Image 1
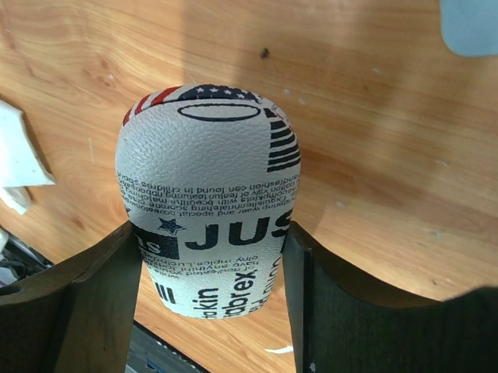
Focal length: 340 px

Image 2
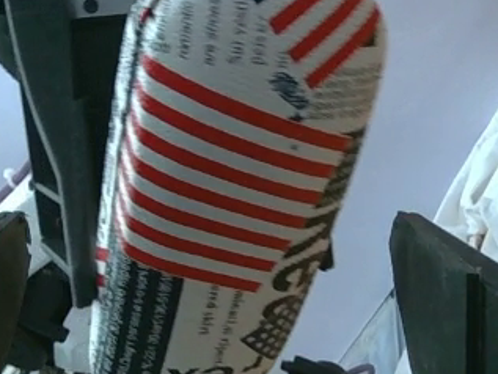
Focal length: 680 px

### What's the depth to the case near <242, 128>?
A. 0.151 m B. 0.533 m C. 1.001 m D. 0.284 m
A.

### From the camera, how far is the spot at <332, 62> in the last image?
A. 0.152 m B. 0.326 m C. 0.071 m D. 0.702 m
A.

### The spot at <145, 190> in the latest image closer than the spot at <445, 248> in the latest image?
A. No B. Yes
A.

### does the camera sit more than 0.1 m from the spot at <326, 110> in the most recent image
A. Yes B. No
A.

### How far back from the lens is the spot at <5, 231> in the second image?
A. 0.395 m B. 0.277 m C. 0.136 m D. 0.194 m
C.

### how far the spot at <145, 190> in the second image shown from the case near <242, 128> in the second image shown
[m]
0.028 m

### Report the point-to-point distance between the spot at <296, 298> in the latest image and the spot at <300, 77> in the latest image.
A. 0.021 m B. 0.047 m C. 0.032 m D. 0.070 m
D.

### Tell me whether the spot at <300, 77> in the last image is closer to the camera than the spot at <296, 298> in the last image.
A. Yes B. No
A.

